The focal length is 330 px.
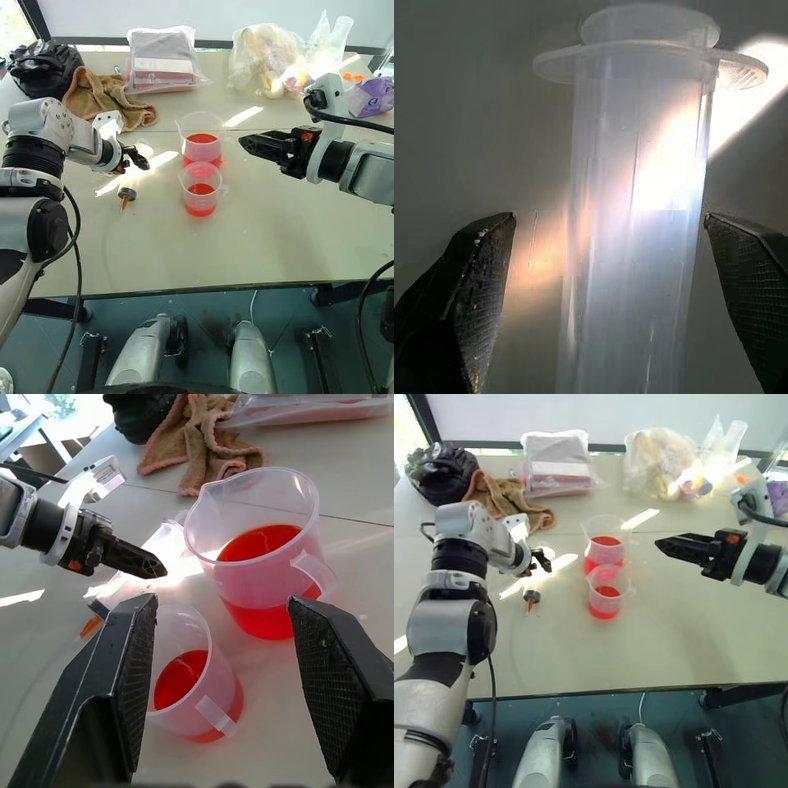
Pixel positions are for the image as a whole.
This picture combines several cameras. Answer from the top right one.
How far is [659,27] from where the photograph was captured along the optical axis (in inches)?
3.22

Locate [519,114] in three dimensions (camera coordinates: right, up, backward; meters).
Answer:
(-0.023, 0.027, -0.106)

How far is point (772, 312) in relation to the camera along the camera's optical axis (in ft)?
0.223

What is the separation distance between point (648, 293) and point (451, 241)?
55 millimetres

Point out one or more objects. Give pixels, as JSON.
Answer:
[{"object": "clear syringe", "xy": [638, 247]}]

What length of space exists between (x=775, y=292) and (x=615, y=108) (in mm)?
57

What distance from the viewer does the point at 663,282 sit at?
9.5 cm

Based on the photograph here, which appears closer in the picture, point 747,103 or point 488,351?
point 488,351

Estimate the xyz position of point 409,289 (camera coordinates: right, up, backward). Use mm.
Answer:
(-36, -18, -63)

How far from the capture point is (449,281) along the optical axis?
0.205 feet

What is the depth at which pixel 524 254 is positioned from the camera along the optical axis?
11.1 cm

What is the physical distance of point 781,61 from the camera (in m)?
0.143

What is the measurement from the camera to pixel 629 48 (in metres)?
0.080

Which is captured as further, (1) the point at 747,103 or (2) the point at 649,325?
(1) the point at 747,103

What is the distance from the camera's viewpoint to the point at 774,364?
0.068 m

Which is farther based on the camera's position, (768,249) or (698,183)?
(698,183)

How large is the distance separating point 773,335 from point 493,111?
9.6cm

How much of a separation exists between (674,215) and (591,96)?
4.2cm
